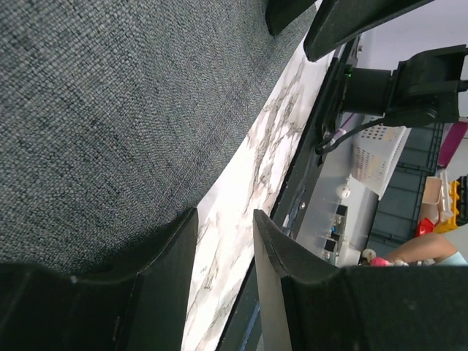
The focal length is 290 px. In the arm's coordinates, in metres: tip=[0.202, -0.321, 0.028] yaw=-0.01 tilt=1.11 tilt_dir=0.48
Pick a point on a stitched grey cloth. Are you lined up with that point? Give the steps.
Stitched grey cloth: at (132, 98)
Where the gripper would land if it went straight down: (197, 206)
Error right in the picture: about -0.039 m
Error up in the picture: about 0.065 m
Picture right, in the arm's axes = (cos(yaw), sin(yaw)) = (cos(-0.01), sin(-0.01)) = (1.000, -0.010)
Picture up, in the arm's axes = (-sin(yaw), cos(yaw)) = (0.010, 1.000)
Move = error right * picture right + error up * picture up = -0.039 * (1.000, -0.010) + 0.065 * (0.010, 1.000) = (-0.038, 0.065) m
Target = tip + move = (0.202, -0.321) + (-0.038, 0.065) = (0.164, -0.256) m
Distance to move = sqrt((-0.038)^2 + 0.065^2) = 0.075 m
Lined up (within 0.02 m)? 0.075 >= 0.02, so no
